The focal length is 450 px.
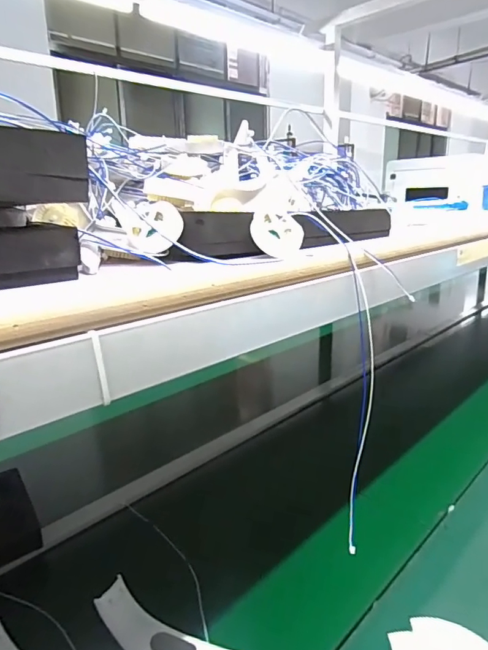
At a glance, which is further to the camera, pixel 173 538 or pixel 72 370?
pixel 173 538

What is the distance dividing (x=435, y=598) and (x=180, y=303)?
0.556 meters

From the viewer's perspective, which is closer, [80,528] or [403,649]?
[403,649]

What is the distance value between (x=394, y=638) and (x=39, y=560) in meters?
0.495

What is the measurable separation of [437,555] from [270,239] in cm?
54.2

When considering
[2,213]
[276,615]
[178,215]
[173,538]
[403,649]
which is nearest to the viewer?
[2,213]

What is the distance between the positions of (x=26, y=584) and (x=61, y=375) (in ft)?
1.912

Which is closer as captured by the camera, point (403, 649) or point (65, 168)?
point (65, 168)

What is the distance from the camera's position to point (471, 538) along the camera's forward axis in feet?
2.181

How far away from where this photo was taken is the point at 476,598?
22.99 inches

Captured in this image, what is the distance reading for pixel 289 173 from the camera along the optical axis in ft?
1.664

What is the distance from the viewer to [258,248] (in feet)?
1.208

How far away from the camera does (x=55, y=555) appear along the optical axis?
2.241ft

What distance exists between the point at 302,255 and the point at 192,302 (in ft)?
0.419

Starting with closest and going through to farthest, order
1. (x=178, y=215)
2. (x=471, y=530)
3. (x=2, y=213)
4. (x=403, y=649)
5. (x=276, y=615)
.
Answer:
(x=2, y=213) < (x=178, y=215) < (x=403, y=649) < (x=276, y=615) < (x=471, y=530)

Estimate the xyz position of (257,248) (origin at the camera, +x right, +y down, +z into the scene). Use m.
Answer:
(0.011, -0.064, 0.370)

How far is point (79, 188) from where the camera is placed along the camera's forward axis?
0.278 m

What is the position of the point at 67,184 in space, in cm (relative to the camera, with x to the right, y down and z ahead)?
(-10.9, -8.7, 27.3)

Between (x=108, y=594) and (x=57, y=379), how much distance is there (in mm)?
438

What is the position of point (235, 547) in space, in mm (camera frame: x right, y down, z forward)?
(-16, 428, 878)

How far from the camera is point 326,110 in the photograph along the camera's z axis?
1.712 meters

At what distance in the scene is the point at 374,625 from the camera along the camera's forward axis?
546mm

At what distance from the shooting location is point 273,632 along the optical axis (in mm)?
529
